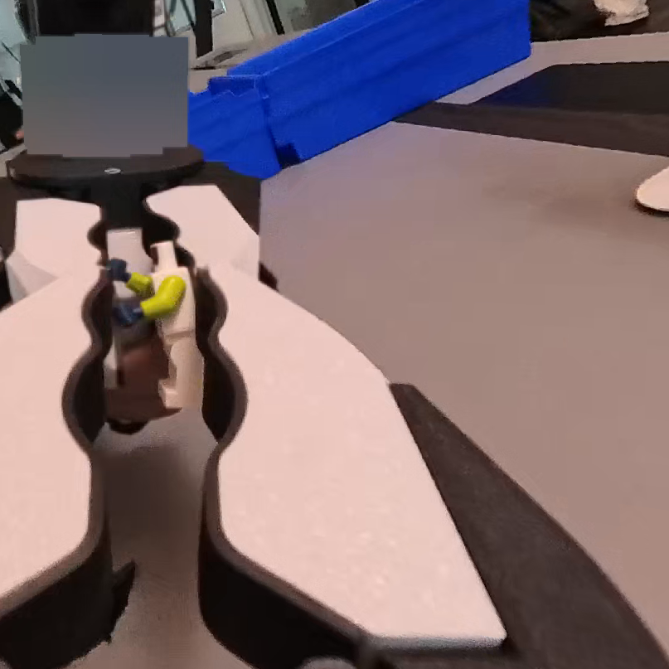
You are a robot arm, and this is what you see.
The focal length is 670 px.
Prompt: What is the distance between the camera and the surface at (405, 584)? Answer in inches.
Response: 2.9 inches

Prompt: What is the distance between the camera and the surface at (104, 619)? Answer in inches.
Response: 2.9 inches

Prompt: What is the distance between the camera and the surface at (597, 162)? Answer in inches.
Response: 18.9 inches

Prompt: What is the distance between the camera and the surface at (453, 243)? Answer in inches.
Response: 17.4 inches

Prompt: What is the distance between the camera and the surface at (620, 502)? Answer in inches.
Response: 9.5 inches

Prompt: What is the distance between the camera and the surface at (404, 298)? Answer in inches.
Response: 15.7 inches

